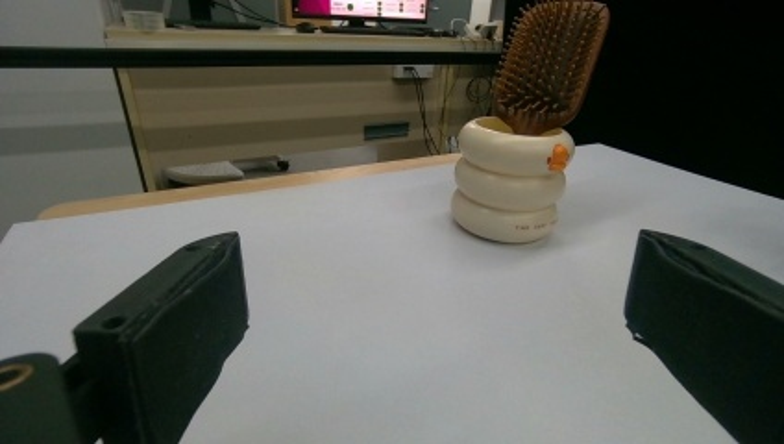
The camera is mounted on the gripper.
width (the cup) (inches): 3.8
